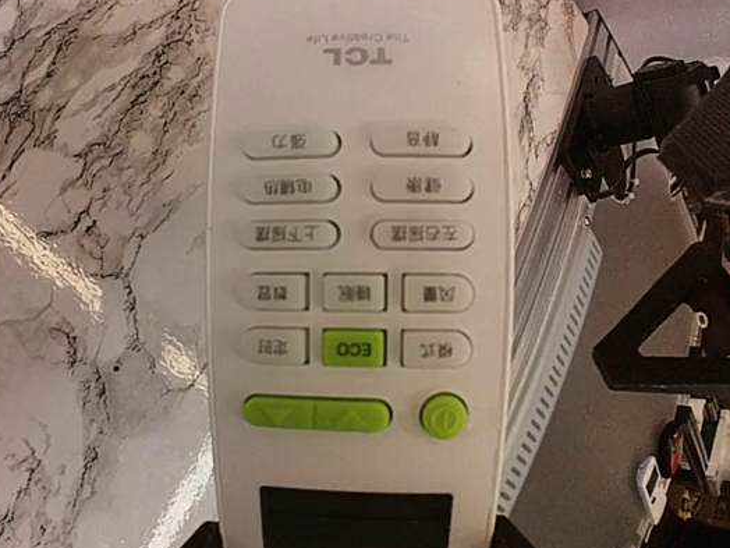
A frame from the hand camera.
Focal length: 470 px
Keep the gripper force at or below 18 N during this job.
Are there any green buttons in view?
Yes, there are.

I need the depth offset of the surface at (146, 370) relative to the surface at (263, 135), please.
About 11.3cm.

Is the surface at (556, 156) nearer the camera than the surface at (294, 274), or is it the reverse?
The surface at (294, 274).

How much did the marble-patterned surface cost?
The photo can't tell me that.

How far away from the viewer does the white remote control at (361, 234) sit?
About 7.8cm.

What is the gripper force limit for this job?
18 N

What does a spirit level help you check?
Whether a surface is level or upright.

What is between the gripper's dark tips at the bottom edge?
A white remote control.

